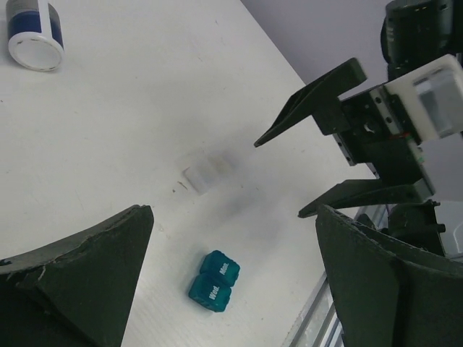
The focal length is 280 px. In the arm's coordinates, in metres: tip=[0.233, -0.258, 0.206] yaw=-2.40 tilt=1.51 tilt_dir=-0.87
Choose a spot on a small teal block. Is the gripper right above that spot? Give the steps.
Small teal block: pixel (207, 292)
Going straight down, the gripper lands at: (127, 285)
Offset right in the image ≈ 0.079 m
Offset up in the image ≈ 0.000 m
Image right, in the arm's axes = (cos(yaw), sin(yaw)) = (cos(-2.40), sin(-2.40)) = (-0.737, -0.675)
Image up, in the arm's axes = (-sin(yaw), cos(yaw)) = (0.675, -0.737)
Move = offset right * image right + offset up * image up = 0.079 * (-0.737, -0.675) + 0.000 * (0.675, -0.737) = (-0.058, -0.053) m
Goal = tip + move = (0.233, -0.258) + (-0.058, -0.053) = (0.175, -0.311) m
Length of the move = sqrt((-0.058)^2 + (-0.053)^2) = 0.079 m
Lined up (within 0.02 m)? 0.079 >= 0.02, so no
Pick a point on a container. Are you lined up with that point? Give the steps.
Container: pixel (36, 46)
Going straight down, the gripper lands at: (127, 285)
Offset right in the image ≈ -0.158 m
Offset up in the image ≈ 0.211 m
Image right, in the arm's axes = (cos(yaw), sin(yaw)) = (cos(-2.40), sin(-2.40)) = (-0.737, -0.675)
Image up, in the arm's axes = (-sin(yaw), cos(yaw)) = (0.675, -0.737)
Move = offset right * image right + offset up * image up = -0.158 * (-0.737, -0.675) + 0.211 * (0.675, -0.737) = (0.259, -0.049) m
Goal = tip + move = (0.233, -0.258) + (0.259, -0.049) = (0.492, -0.307) m
Length of the move = sqrt(0.259^2 + (-0.049)^2) = 0.264 m
Lined up (within 0.02 m)? 0.264 >= 0.02, so no
